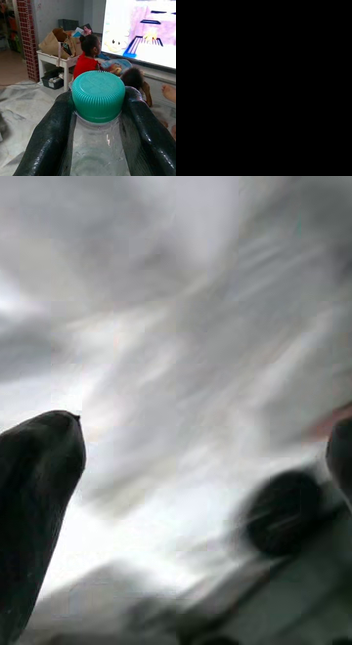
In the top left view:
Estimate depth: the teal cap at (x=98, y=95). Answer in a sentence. That's 73 millimetres.
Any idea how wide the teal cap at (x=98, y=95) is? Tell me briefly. The teal cap at (x=98, y=95): about 29 millimetres.
